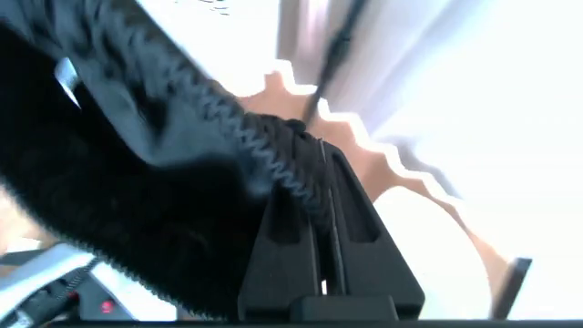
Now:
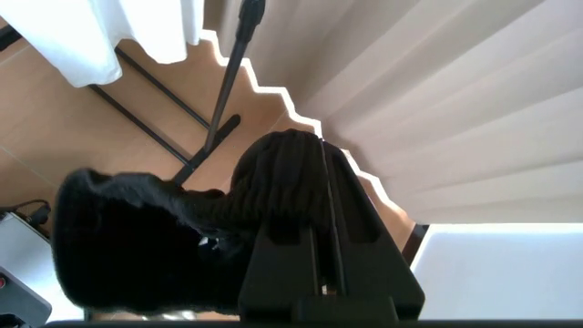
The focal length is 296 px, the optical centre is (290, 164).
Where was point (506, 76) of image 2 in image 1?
out of view
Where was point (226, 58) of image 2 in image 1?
[296, 88]
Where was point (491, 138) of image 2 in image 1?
out of view
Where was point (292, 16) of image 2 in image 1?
[364, 43]
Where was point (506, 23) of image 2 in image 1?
out of view
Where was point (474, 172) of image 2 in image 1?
out of view
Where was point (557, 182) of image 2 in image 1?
out of view
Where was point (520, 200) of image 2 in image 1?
out of view
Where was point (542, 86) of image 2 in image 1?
out of view
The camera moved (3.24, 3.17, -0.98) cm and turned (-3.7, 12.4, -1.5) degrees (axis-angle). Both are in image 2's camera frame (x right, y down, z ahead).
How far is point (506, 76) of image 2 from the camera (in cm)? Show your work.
Match in image 1: out of view, so can't triangulate
Estimated depth ~ 65.1 cm
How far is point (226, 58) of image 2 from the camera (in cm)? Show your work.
Match in image 1: (296, 88)
Lens distortion: small
Without the rotation = (296, 88) rotated by (3.7, -12.4, 1.5) degrees = (233, 65)
Shift in x = 233 - 226 = 7 px, too small to triangulate
Estimated depth ~ 122.4 cm
